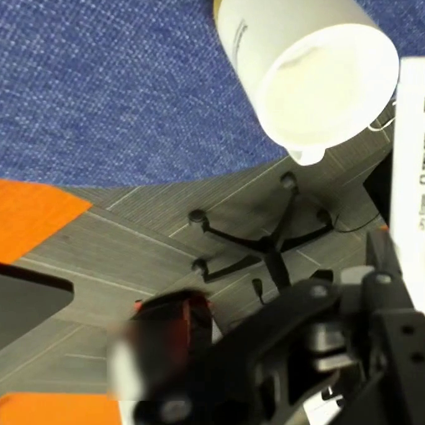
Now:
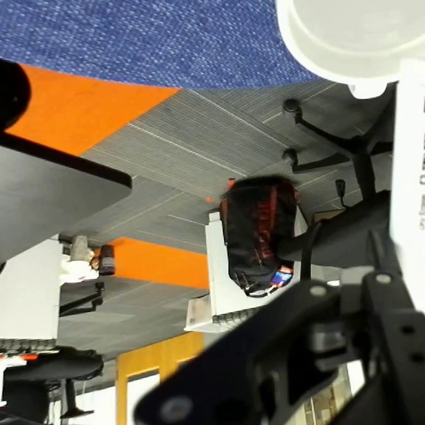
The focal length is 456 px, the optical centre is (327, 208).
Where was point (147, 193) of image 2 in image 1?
[42, 333]
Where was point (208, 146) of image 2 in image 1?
[111, 269]
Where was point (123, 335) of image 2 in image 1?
out of view
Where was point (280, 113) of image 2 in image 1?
[186, 225]
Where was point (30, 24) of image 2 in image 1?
[8, 141]
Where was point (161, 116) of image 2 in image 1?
[58, 245]
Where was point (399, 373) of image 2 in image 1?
on the gripper
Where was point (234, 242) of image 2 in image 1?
[149, 366]
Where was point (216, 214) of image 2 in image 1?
[122, 343]
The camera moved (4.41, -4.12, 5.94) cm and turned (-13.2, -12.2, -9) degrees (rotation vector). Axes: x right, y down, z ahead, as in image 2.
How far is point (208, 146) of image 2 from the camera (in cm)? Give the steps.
In image 1: (111, 269)
Lens distortion: small
Without the rotation = (111, 269) rotated by (13.2, 12.2, 9) degrees = (222, 138)
Parallax in x = 222 - 208 = 14 px
Pixels from centre = 222 - 327 = -105 px
Depth = (focal length * move right - pixels from centre * move ahead) / parallax = (456 * 4.41 - (-105) * 5.94) / 14 = (2010.96 - (-623.7)) / 14 = 2634.66 / 14 = 188.2 cm
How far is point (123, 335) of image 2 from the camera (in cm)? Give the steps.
In image 1: out of view, so can't triangulate
Estimated depth ~ 525.9 cm
